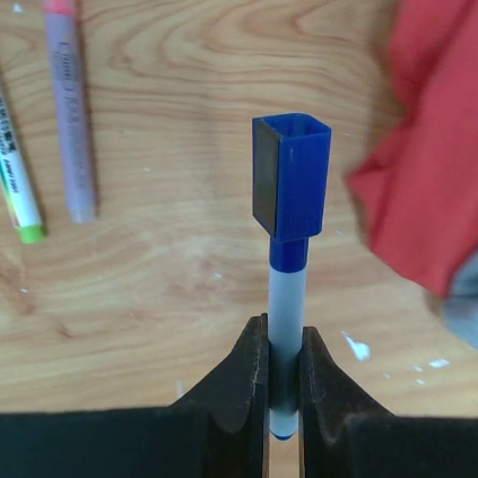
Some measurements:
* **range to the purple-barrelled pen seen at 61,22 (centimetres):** 16.7
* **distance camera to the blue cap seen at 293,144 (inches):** 3.4
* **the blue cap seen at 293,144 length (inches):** 1.4
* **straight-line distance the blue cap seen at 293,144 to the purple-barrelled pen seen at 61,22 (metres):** 0.138
